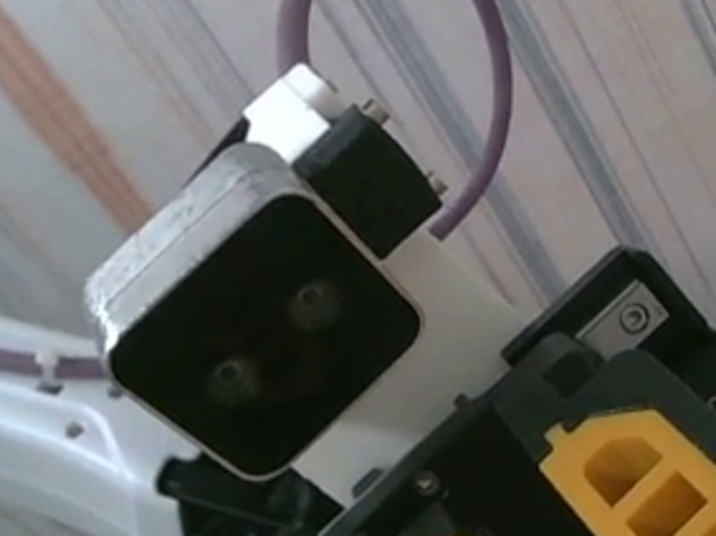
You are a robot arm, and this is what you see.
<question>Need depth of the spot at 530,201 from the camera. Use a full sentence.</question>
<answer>The spot at 530,201 has a depth from the camera of 724 millimeters.</answer>
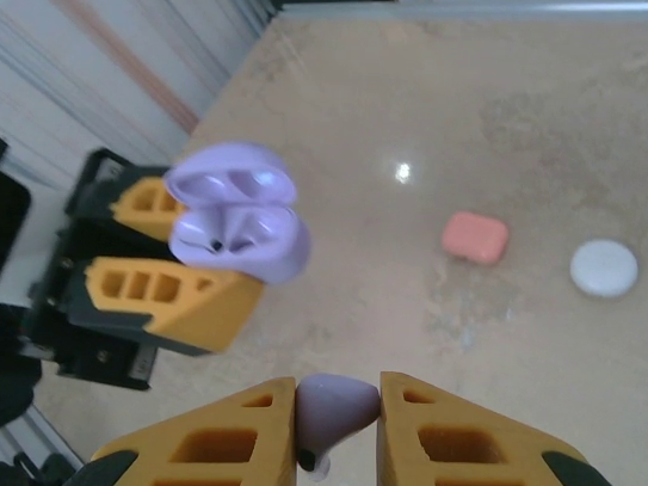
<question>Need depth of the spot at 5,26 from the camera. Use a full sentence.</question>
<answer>The spot at 5,26 has a depth from the camera of 596 millimeters.</answer>
